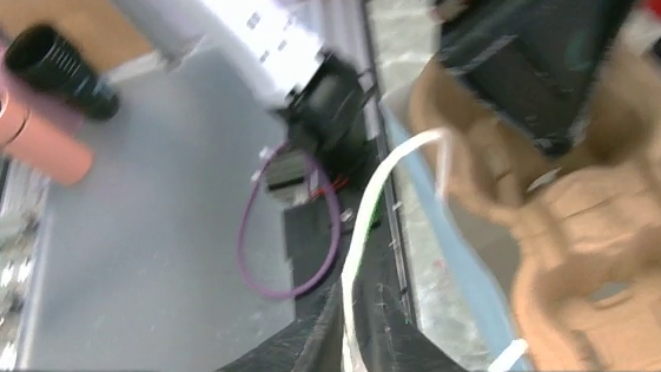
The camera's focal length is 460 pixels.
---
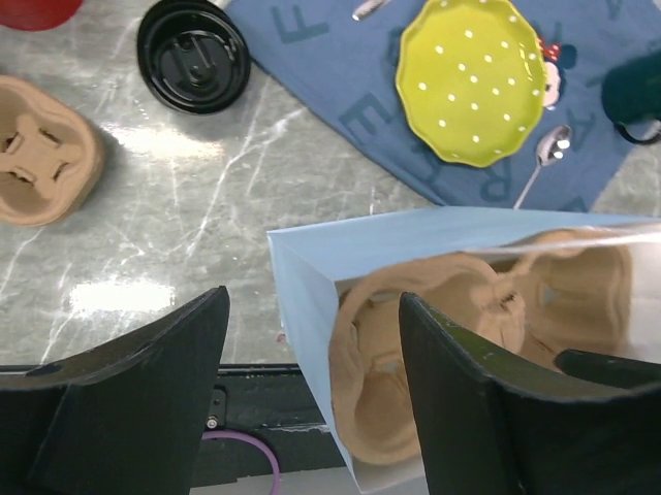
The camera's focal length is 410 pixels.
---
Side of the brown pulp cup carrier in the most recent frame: left.
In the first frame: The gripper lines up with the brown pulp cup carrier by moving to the right.
